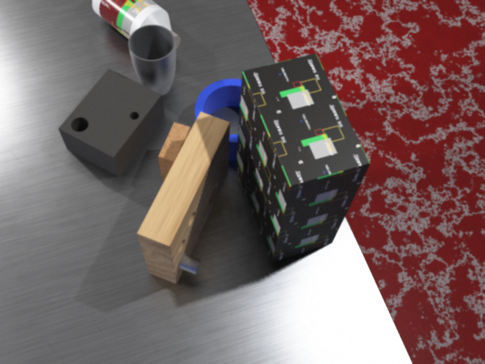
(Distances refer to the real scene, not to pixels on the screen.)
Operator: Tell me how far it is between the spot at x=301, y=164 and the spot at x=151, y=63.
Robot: 0.289 m
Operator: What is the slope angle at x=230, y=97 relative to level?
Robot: 90°
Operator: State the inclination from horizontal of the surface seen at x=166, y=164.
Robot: 90°
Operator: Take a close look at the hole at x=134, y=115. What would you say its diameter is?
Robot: 0.012 m
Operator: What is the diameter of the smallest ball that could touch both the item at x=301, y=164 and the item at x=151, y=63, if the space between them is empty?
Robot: 0.140 m
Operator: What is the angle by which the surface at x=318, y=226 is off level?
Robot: 90°
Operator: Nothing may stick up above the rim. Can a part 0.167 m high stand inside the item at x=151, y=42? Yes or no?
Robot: no
